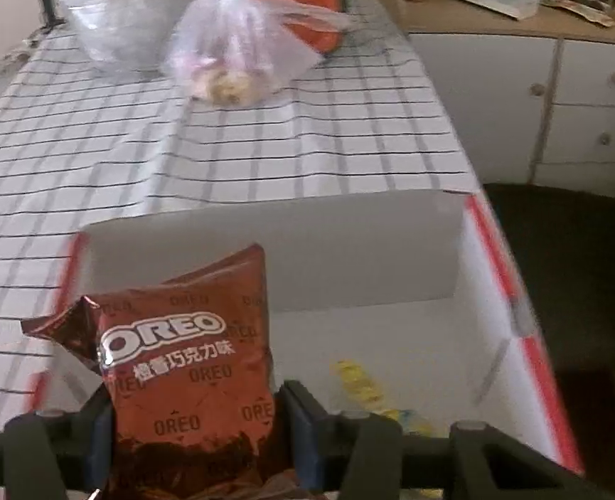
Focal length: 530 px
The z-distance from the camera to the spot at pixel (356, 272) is 0.391 m.
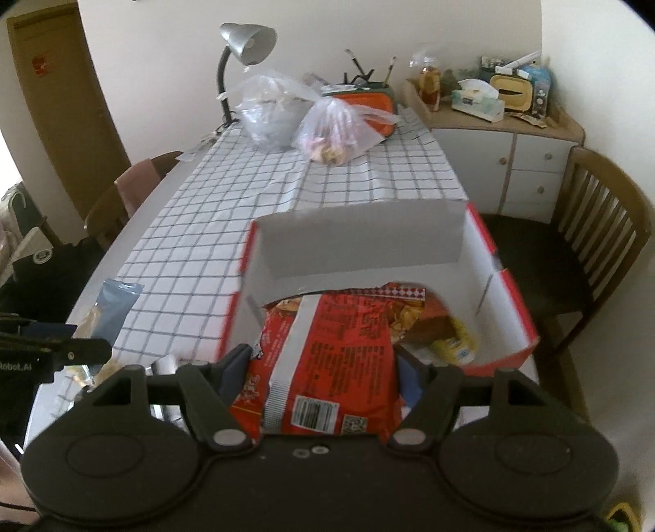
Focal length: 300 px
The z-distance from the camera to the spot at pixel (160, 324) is 0.413 m.
